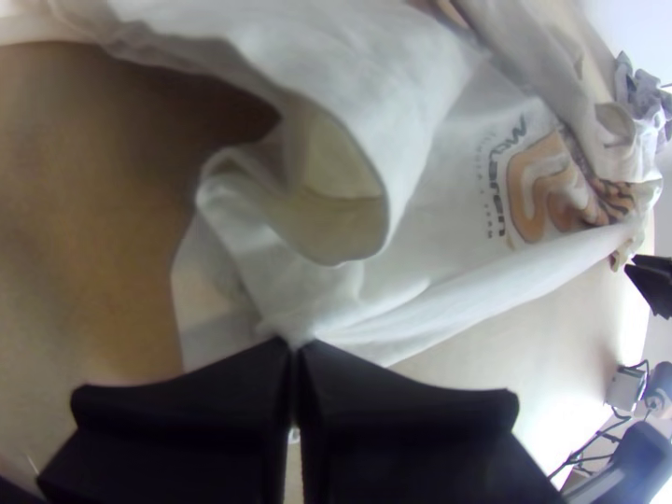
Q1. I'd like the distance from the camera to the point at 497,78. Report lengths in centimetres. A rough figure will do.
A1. 14

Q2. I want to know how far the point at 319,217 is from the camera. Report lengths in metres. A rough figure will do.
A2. 0.10

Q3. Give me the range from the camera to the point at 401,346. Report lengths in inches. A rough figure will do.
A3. 6

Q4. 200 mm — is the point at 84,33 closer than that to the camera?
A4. Yes

